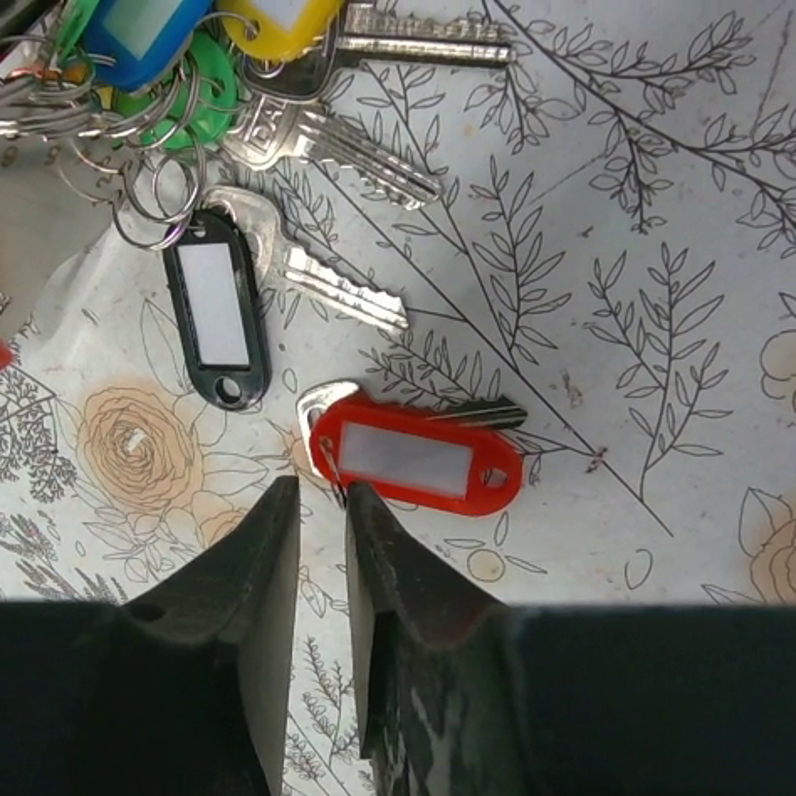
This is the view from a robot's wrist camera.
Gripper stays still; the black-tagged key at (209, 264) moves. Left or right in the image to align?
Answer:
Right.
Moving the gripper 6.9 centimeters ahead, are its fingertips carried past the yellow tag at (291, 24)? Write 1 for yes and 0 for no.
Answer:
1
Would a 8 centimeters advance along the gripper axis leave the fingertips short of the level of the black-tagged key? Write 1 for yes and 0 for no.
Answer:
0
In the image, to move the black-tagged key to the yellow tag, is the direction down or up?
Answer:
Up.
